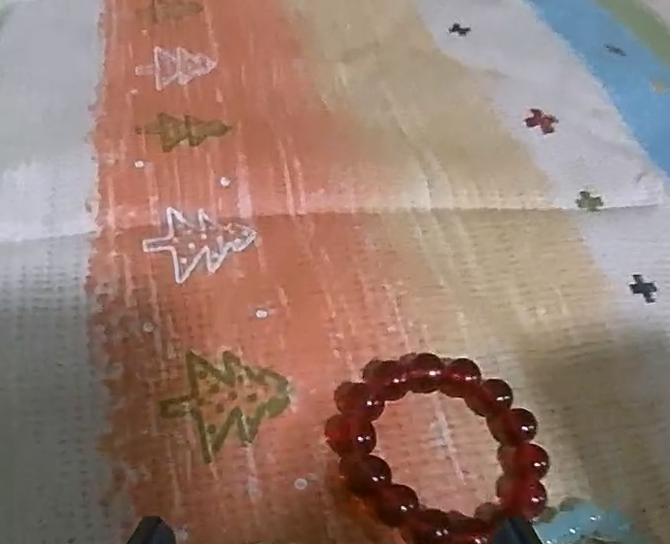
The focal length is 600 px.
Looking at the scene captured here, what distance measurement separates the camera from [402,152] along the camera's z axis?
282mm

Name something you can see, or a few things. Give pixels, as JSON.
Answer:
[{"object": "red bead bracelet", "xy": [435, 454]}]

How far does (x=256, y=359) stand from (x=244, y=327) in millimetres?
14

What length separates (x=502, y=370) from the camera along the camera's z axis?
21.1 cm

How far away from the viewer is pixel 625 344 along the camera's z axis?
231 millimetres

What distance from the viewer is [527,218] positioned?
0.27 metres

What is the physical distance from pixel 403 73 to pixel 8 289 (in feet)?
0.78

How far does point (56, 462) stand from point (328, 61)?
0.25m

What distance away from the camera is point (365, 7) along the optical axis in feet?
1.24

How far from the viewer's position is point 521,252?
0.830 feet

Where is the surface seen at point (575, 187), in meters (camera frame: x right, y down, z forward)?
(0.123, -0.047, 0.290)

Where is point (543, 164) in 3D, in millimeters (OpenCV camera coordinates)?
(108, -59, 298)

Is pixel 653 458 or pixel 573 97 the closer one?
pixel 653 458

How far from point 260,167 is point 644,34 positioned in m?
0.43

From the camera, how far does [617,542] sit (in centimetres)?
17.3

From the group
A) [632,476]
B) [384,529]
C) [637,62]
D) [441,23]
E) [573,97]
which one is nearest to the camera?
[384,529]

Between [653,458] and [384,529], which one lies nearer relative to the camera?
[384,529]

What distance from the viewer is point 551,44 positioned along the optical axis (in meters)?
0.40
